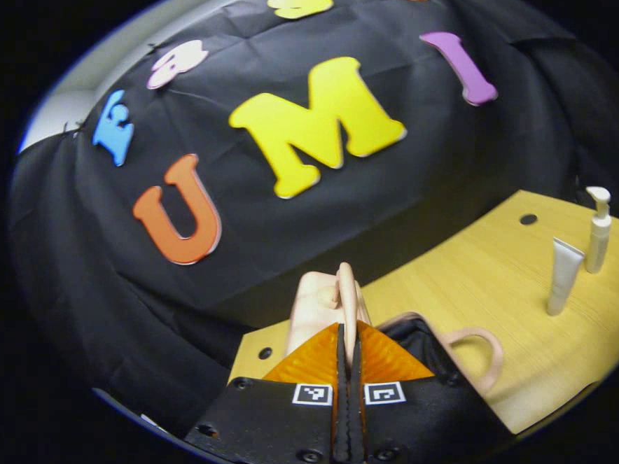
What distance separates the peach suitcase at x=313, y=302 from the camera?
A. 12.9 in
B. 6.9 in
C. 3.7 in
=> B
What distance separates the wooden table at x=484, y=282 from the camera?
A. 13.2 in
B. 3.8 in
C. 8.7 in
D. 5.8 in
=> A
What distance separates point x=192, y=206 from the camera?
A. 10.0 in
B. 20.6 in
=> B
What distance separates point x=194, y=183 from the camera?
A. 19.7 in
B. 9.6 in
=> A
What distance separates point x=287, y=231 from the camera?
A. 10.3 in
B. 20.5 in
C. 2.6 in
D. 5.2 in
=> B
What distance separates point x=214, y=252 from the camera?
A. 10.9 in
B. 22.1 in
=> B
